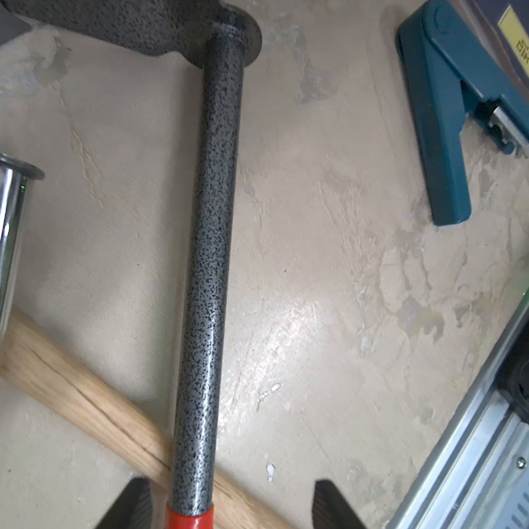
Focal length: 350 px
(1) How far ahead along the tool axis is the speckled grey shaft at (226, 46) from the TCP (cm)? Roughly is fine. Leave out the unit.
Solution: 16
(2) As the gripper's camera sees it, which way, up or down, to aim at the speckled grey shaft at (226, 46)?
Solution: up
